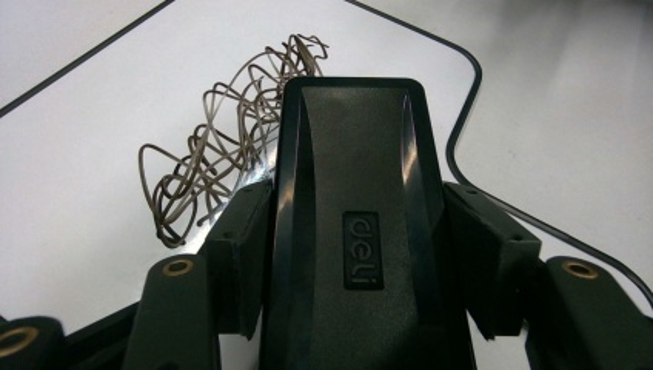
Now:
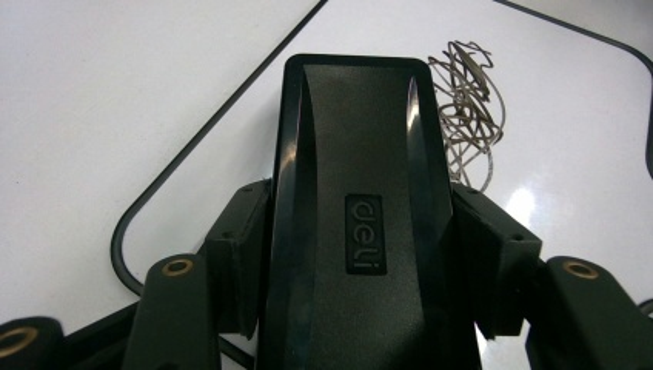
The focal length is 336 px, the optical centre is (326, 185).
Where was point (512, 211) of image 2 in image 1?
hidden
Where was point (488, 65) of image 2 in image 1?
[323, 56]
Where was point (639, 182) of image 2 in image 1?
hidden
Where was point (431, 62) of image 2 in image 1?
[268, 51]
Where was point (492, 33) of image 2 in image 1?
[335, 29]
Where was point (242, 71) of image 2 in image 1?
[80, 54]
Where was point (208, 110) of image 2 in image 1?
[33, 87]
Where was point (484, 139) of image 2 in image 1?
hidden
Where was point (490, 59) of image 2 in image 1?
[326, 51]
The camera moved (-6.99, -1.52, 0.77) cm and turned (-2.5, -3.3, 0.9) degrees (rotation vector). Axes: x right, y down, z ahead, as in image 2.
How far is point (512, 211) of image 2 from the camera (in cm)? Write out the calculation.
Same point in image 1: hidden, so can't triangulate
Depth by eye ≈ 12.4 cm
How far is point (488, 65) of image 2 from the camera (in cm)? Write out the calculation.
Same point in image 1: (323, 56)
Lens distortion: small
Without the rotation = (323, 56) rotated by (2.5, 3.3, -0.9) degrees = (340, 39)
Shift in x = 340 − 488 = -148 px
Pixels from centre = 340 − 326 = 14 px
Depth = (focal length × move right − pixels from centre × move ahead) ÷ shift = (336 × (-6.99) − 14 × 0.77) ÷ (-148) = (-2348.64 − 10.78) ÷ (-148) = -2359.42 ÷ (-148) = 15.9 cm
